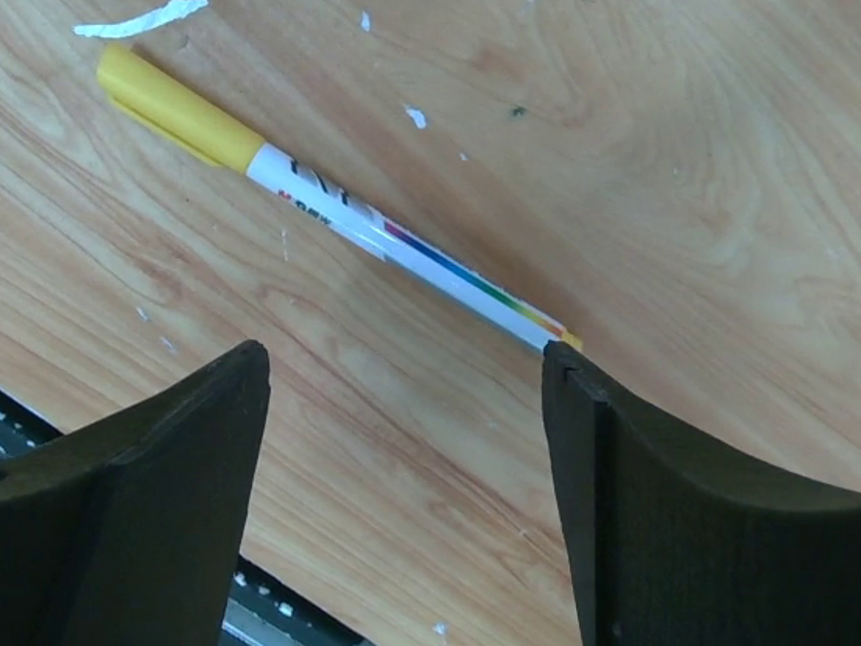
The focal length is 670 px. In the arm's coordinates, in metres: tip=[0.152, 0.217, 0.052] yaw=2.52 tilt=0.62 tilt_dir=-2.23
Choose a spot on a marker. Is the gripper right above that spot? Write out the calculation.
Marker: at (147, 92)
Where the gripper would land: (406, 305)
Error right in the image ≈ -0.061 m
Error up in the image ≈ 0.058 m
Image right, in the arm's axes = (cos(yaw), sin(yaw)) = (cos(2.52), sin(2.52)) = (-0.813, 0.582)
Image up, in the arm's axes = (-sin(yaw), cos(yaw)) = (-0.582, -0.813)
Move = error right × image right + error up × image up = -0.061 × (-0.813, 0.582) + 0.058 × (-0.582, -0.813) = (0.016, -0.083) m
New position = tip + move = (0.152, 0.217) + (0.016, -0.083) = (0.168, 0.134) m
Length of the move = √(0.016² + (-0.083)²) = 0.085 m
Lined up (within 0.02 m)? 0.085 ≥ 0.02, so no
